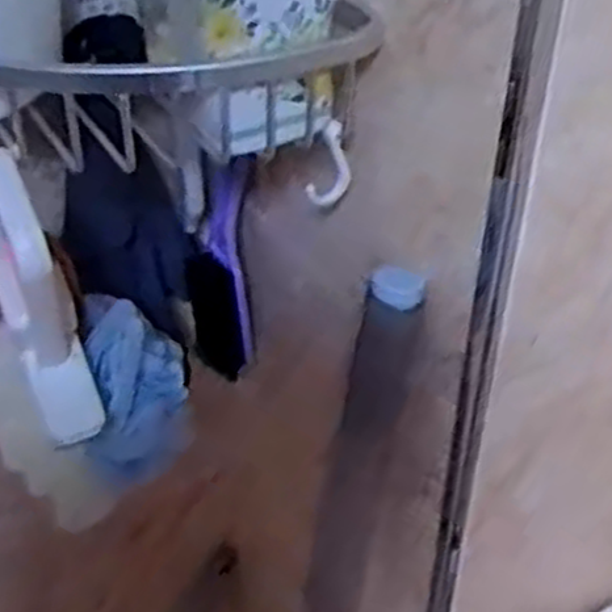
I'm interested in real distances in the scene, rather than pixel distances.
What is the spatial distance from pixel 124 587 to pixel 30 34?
571 millimetres

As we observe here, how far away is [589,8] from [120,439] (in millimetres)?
306

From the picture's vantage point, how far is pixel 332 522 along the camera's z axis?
21.76 inches

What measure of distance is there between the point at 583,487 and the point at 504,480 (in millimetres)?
80

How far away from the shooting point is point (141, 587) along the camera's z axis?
877 millimetres

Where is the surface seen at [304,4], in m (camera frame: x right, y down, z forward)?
(-0.001, -0.125, 0.400)

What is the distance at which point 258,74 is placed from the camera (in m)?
0.41

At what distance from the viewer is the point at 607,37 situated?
0.37 m

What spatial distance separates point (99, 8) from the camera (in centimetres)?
48.9

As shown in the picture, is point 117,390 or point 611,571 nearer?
point 117,390

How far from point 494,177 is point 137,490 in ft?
1.71

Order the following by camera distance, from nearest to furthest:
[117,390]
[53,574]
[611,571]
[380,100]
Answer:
1. [380,100]
2. [117,390]
3. [611,571]
4. [53,574]

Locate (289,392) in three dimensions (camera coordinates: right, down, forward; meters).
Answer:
(-0.015, 0.075, 0.853)

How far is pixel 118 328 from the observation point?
1.658 ft

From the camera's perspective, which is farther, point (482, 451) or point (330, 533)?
point (330, 533)

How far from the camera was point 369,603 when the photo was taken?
0.61 m

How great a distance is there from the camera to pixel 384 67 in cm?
44.0

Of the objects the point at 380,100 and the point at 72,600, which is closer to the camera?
the point at 380,100

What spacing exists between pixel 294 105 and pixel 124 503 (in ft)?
1.61

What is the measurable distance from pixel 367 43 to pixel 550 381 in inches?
7.64

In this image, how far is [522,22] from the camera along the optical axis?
36.1 cm

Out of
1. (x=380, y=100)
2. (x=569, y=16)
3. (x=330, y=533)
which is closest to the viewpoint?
(x=569, y=16)

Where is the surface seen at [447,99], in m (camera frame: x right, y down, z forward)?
(0.059, -0.087, 0.411)
